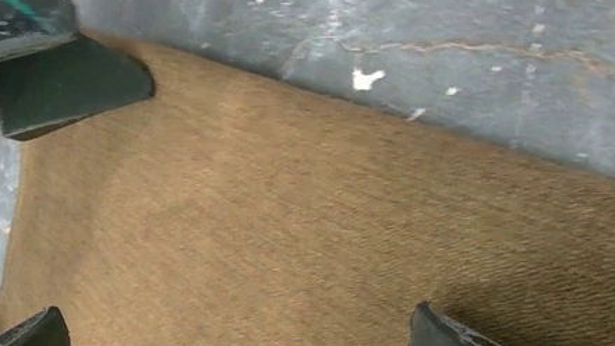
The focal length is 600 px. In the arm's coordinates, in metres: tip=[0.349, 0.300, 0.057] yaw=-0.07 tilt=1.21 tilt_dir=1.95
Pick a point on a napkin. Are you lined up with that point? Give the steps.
Napkin: at (325, 335)
Where the gripper would land if lowered vertically: (354, 321)
Offset right in the image ~ -0.012 m
Offset up in the image ~ -0.004 m
Image right, in the arm's axes = (cos(yaw), sin(yaw)) = (cos(-0.07), sin(-0.07)) = (0.998, -0.070)
Image up, in the arm's axes = (-sin(yaw), cos(yaw)) = (0.070, 0.998)
Move = offset right * image right + offset up * image up = -0.012 * (0.998, -0.070) + (-0.004) * (0.070, 0.998) = (-0.012, -0.003) m
Target = tip + move = (0.349, 0.300) + (-0.012, -0.003) = (0.337, 0.297) m
Distance to move = sqrt((-0.012)**2 + (-0.003)**2) = 0.012 m
Lined up (within 0.02 m)? 0.012 < 0.02, so yes
